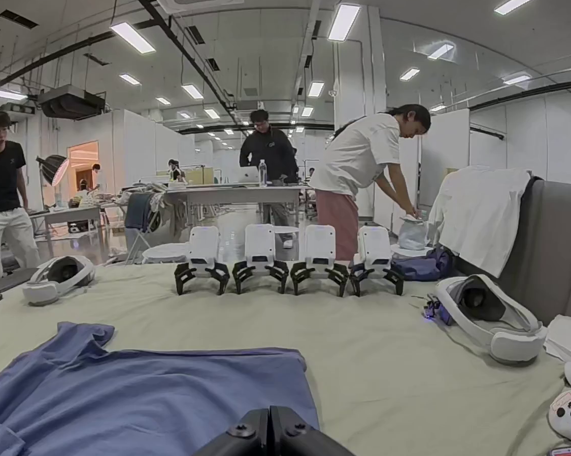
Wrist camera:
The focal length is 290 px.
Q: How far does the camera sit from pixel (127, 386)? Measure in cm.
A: 34.0 cm
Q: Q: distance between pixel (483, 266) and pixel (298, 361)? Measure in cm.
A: 59.4 cm
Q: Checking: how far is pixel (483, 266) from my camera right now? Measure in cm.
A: 66.4 cm
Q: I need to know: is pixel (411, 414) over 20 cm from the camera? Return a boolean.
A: True
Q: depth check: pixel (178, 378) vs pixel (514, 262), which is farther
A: Pixel (514, 262)
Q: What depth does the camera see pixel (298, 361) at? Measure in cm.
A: 39.8 cm
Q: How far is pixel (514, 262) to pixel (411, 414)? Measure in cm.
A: 58.2 cm
